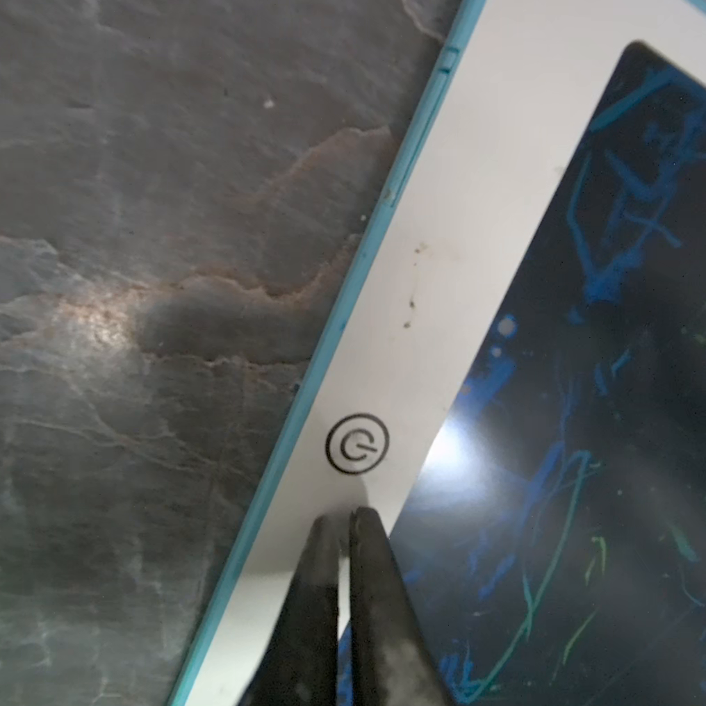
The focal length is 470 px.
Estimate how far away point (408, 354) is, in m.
0.09
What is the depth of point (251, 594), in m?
0.10
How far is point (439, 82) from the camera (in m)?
0.08
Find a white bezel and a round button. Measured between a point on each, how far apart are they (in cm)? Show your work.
White bezel: at (472, 206), depth ≈ 8.7 cm
Round button: at (358, 446), depth ≈ 9.4 cm
Gap in the image plane ≈ 4.9 cm
Depth gap = 9.4 - 8.7 = 0.7 cm
Distance = √(gap in the image plane² + depth gap²) = √(4.9² + 0.7²) = 4.9 cm
